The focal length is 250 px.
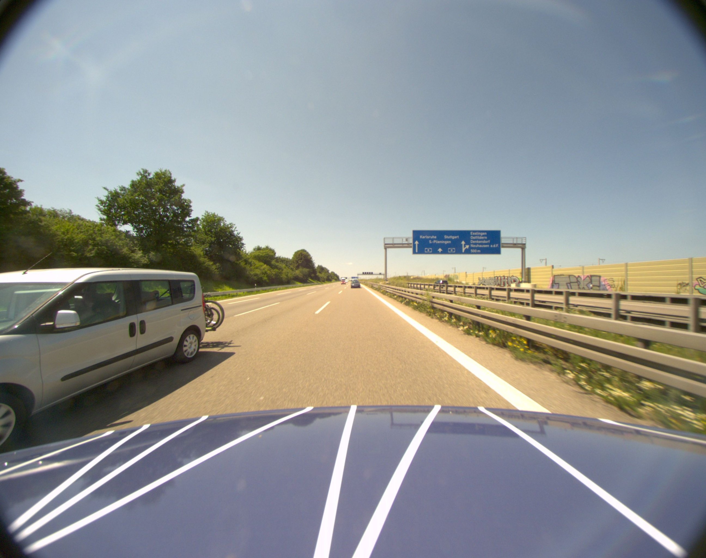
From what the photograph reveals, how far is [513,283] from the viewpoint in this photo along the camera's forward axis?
139 feet

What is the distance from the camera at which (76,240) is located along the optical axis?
1702 centimetres

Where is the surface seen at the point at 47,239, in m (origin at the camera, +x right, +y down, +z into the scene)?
(-19.21, -2.67, 15.51)

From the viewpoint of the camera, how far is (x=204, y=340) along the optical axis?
5.39 meters

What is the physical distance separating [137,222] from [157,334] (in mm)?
27318

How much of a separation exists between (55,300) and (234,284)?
37425mm

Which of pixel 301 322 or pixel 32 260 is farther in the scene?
pixel 32 260

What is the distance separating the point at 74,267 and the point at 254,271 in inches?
1098

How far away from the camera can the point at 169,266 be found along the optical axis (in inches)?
1040

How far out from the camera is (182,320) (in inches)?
184

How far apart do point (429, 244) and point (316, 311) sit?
3101cm

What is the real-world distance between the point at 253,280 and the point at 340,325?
39.2 metres

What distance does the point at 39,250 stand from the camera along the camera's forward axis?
14.9 m

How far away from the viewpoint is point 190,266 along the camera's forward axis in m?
31.3

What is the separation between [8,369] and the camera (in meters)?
2.36

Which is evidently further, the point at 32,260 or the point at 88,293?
the point at 32,260

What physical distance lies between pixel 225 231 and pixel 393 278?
25520 millimetres

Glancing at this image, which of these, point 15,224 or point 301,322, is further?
point 15,224

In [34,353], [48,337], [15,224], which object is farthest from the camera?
[15,224]

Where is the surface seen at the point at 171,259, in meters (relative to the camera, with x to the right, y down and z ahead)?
(-19.52, -2.40, 26.41)

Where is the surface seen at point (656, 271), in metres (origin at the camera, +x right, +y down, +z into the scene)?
(28.19, -0.96, 23.11)

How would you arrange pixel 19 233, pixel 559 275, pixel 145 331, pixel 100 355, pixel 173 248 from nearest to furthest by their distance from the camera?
pixel 100 355 < pixel 145 331 < pixel 19 233 < pixel 173 248 < pixel 559 275

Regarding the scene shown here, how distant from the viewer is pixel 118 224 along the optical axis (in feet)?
83.3
